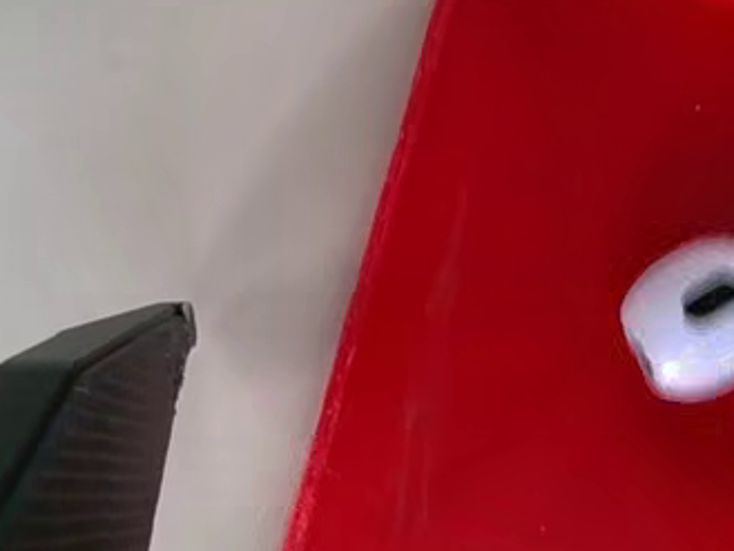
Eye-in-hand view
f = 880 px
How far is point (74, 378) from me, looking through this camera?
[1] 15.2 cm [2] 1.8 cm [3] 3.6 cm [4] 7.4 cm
[4] 7.4 cm

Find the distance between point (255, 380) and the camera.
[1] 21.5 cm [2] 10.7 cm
[2] 10.7 cm

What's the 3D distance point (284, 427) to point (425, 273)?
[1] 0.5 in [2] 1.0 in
[2] 1.0 in

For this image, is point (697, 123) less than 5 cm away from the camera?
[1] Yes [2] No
[2] No

